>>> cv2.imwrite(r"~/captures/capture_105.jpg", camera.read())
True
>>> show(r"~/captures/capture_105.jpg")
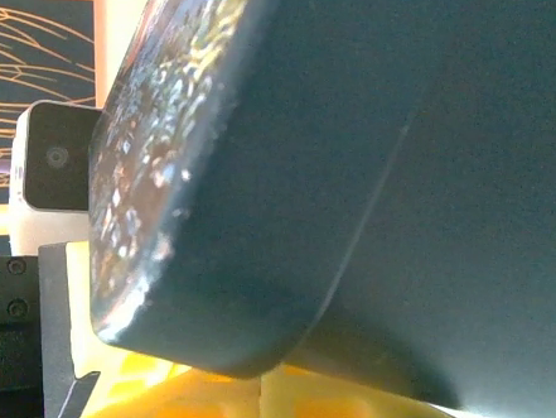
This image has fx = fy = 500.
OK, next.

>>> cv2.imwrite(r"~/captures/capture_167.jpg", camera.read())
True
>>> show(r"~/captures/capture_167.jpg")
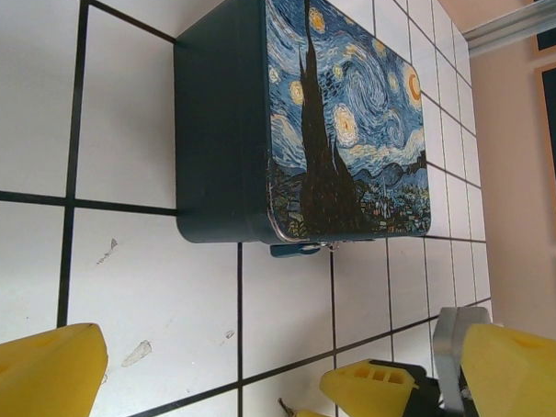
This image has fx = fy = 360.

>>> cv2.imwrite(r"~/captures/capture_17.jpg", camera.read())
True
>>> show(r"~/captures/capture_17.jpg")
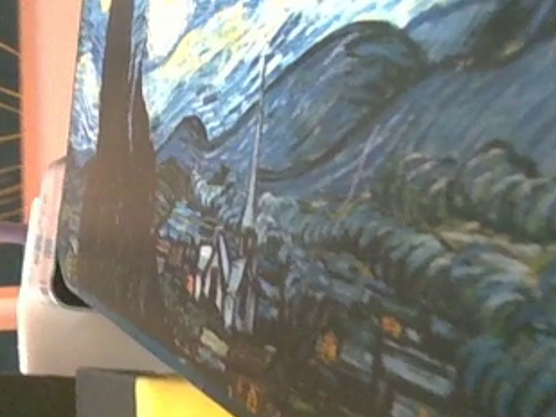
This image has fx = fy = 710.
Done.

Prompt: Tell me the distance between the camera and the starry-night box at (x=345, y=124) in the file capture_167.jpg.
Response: That's 7.7 inches.

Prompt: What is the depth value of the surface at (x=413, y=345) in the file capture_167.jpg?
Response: Approximately 15.6 inches.

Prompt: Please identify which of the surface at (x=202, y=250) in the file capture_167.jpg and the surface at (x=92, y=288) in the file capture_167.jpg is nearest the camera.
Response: The closer one is the surface at (x=92, y=288) in the file capture_167.jpg.

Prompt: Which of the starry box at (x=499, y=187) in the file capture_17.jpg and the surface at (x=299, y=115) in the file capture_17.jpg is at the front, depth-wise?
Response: The starry box at (x=499, y=187) in the file capture_17.jpg is closer to the camera.

